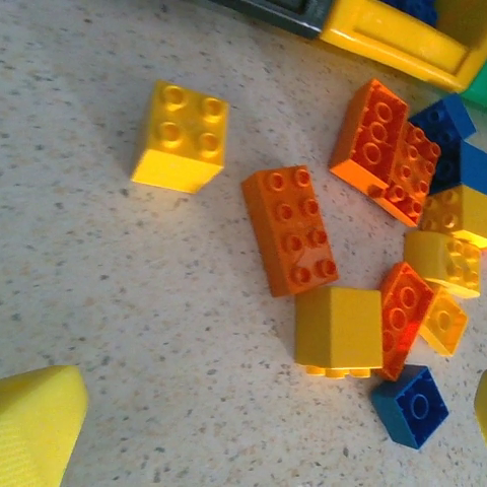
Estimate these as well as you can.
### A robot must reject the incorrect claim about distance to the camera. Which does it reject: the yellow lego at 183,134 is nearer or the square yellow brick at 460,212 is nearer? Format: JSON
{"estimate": "the square yellow brick is nearer"}

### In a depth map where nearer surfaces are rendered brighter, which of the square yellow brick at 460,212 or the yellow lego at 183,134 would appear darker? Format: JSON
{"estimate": "the square yellow brick"}

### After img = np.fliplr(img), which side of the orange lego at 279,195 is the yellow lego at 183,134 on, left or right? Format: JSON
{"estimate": "right"}

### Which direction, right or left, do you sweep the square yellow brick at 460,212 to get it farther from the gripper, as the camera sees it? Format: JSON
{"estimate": "right"}

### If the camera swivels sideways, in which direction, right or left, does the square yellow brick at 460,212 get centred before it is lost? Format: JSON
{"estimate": "right"}

